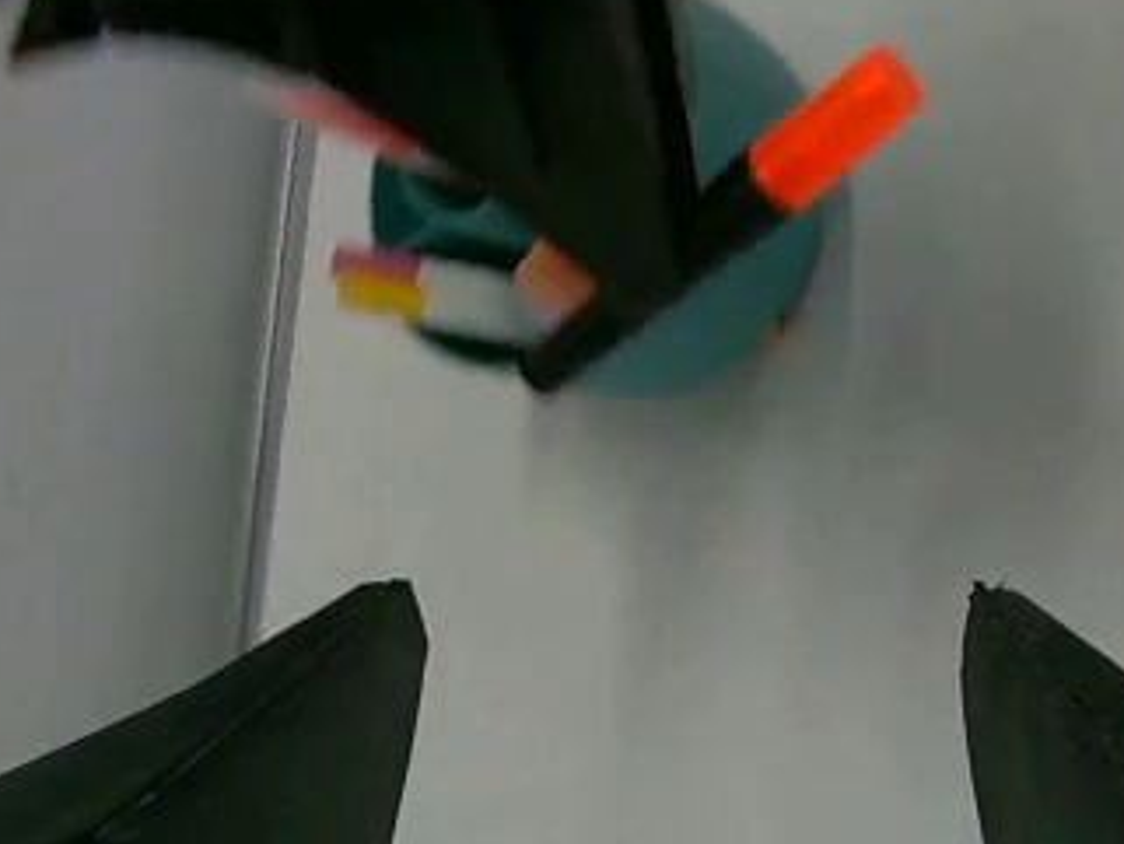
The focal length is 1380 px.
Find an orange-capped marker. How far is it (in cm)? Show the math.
Location: (856, 113)
Edge pixels: (764, 191), (907, 67)
Apparent size = √((907 − 764)² + (191 − 67)²) = 189 px
Real size ≈ 3.8 cm
Depth = focal length × real size / apparent size = 1380 × 3.8 / 189 = 27.7 cm
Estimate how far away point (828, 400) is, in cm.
48.2
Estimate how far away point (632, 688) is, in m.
0.514
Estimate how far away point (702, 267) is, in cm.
29.5
